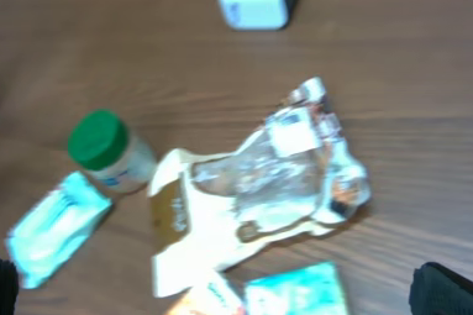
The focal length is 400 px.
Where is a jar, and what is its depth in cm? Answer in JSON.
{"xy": [106, 147], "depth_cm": 40.8}
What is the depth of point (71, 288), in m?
0.435
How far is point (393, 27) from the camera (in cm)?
45.5
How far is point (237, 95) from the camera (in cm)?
49.3
